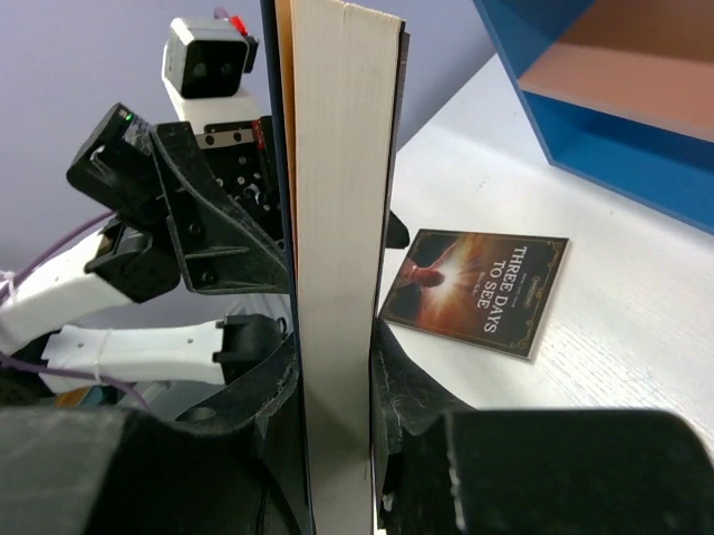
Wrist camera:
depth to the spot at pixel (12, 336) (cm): 43.8
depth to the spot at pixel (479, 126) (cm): 66.3
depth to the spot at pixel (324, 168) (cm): 8.1
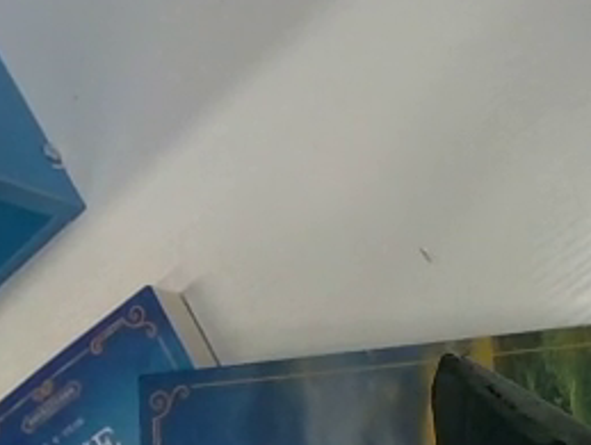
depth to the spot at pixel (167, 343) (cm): 37.4
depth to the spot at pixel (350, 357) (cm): 33.7
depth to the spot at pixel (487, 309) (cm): 35.2
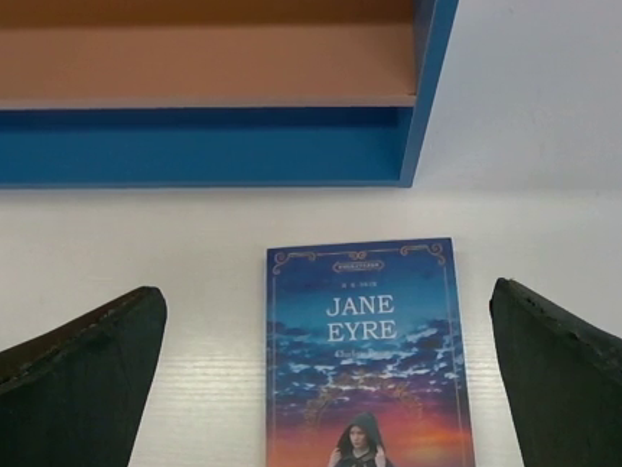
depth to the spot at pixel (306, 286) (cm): 43.5
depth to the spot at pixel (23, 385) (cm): 8.8
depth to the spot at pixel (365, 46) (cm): 36.9
